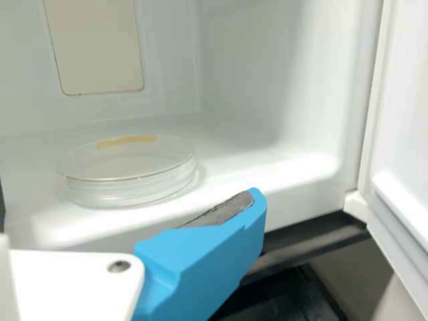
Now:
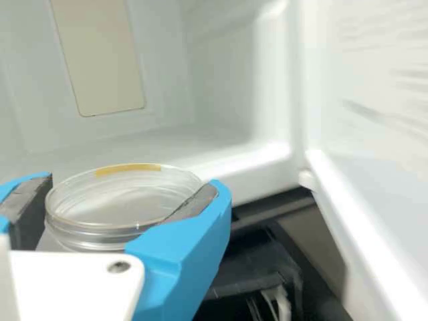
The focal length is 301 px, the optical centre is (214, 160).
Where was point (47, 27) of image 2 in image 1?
out of view
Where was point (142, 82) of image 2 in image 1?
[141, 59]
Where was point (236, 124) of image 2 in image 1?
[256, 119]
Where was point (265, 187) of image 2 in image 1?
[302, 211]
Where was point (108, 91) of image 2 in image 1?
[98, 67]
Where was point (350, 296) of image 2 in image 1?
out of view
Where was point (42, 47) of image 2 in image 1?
[19, 6]
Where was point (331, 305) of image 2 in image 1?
out of view
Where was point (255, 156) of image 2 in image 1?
[290, 168]
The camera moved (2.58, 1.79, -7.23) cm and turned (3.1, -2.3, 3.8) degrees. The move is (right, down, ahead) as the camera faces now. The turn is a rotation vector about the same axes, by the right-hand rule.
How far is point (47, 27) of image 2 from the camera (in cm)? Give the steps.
In image 1: out of view, so can't triangulate
Depth ≈ 43.6 cm
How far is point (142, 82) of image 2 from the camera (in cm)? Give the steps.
In image 1: (141, 59)
Lens distortion: small
With the camera's turn undone = (141, 59) rotated by (-3.1, 2.3, -3.8) degrees = (149, 82)
Disparity in x = 149 − 142 = 7 px, too small to triangulate
Depth ≈ 48.7 cm
